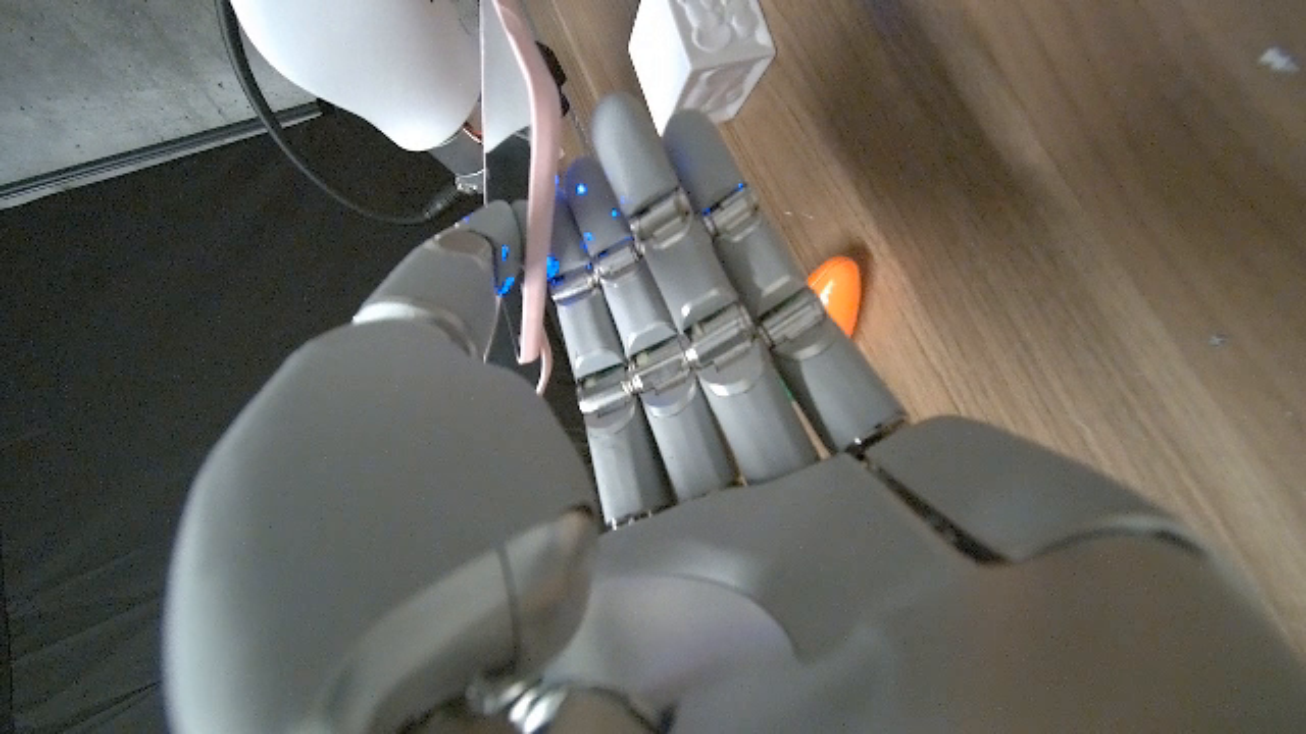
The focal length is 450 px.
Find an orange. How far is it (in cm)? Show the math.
Position in the image: (837, 292)
Edges: (824, 261), (859, 313)
Size in the image = √((859 − 824)² + (313 − 261)²) = 63 px
Physical size ≈ 3.1 cm
Depth = focal length × physical size ÷ size in the image = 450 × 3.1 ÷ 63 = 22.1 cm
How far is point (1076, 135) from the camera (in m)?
0.14
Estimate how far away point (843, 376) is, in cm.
9.0
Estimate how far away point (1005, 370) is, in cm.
18.6
